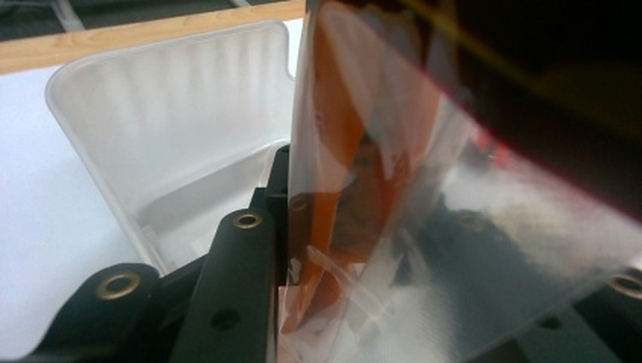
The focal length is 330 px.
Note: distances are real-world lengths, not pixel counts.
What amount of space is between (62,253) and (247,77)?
0.138 m

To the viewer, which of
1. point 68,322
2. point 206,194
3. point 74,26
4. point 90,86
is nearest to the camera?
point 68,322

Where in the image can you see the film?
(364,197)

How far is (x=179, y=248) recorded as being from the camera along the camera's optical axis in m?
0.182

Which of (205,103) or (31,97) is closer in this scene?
(205,103)

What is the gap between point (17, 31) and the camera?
1.271 meters

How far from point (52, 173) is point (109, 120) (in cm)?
8.8

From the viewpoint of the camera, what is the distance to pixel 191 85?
172 millimetres

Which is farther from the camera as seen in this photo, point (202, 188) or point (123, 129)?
point (202, 188)

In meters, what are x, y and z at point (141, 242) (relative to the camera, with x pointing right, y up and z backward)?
(-0.097, -0.033, -0.177)

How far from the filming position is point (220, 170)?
222mm

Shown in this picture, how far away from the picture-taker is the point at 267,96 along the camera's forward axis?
21.3cm

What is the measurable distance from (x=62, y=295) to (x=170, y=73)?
0.400 feet

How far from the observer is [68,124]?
124 mm

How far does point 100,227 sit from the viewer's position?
0.608 feet

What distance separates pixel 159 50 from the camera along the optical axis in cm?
15.1

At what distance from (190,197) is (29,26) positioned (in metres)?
1.660

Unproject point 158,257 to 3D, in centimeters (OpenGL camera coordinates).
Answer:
(-8.7, -4.1, -17.5)
